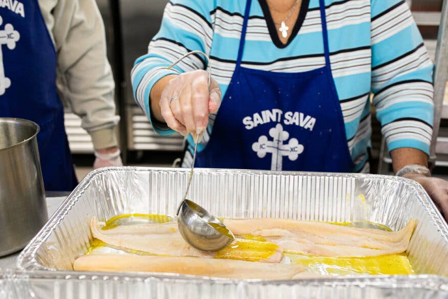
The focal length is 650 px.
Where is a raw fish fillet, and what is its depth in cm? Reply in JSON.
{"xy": [188, 266], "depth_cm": 91.8}
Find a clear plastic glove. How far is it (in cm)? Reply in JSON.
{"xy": [190, 102], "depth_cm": 90.7}
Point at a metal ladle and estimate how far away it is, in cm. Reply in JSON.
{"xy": [195, 214], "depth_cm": 96.8}
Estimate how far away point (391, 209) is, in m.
1.079
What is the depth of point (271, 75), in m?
1.176
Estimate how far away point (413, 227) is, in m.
0.993
